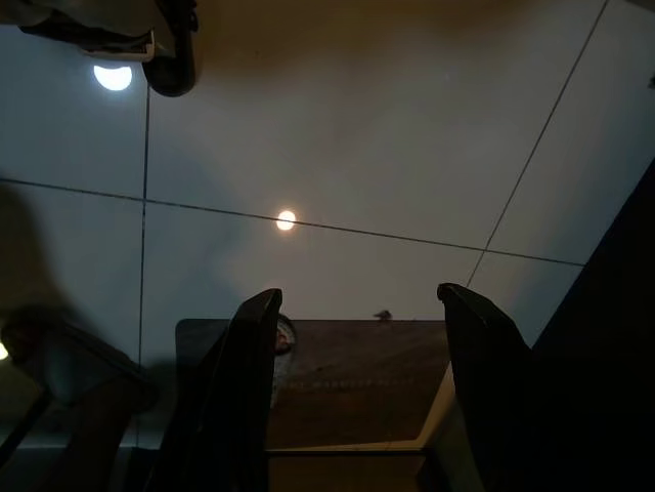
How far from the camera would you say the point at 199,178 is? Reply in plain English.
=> Approximately 600 mm.
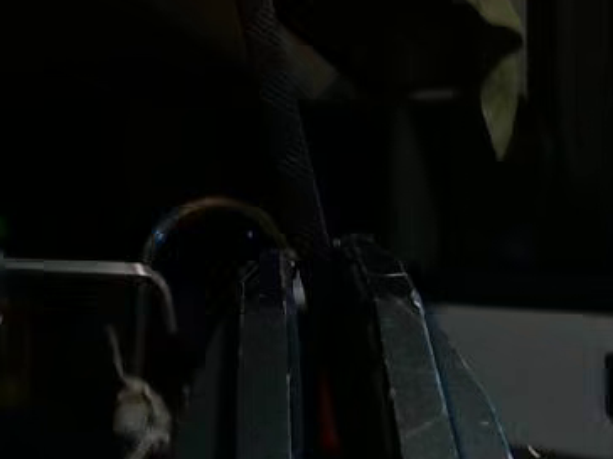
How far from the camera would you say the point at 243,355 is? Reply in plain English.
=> Approximately 81 mm.
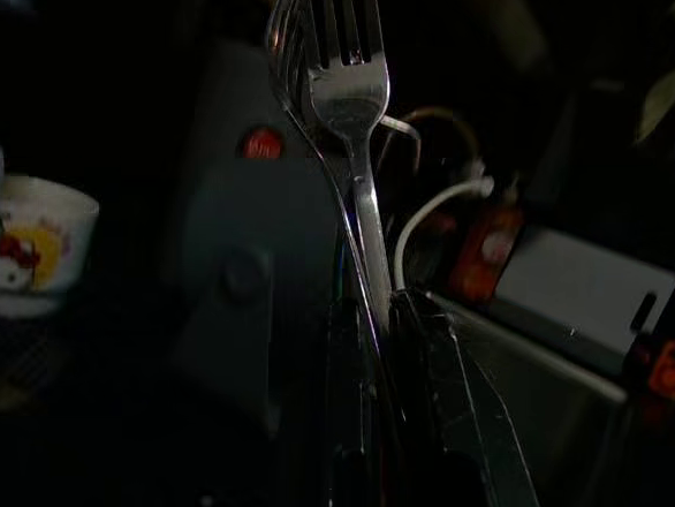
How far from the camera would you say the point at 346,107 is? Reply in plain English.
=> Approximately 120 mm.
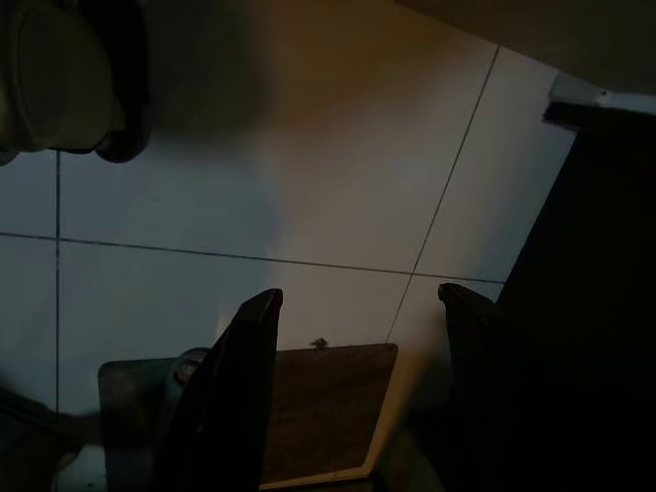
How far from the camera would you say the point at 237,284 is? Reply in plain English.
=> Approximately 680 mm.
